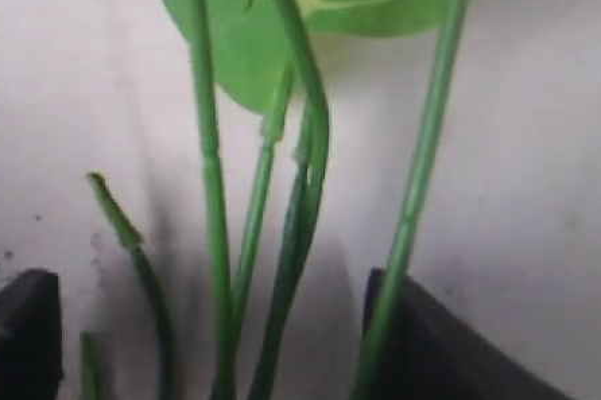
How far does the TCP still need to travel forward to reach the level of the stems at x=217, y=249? 2.1 cm.
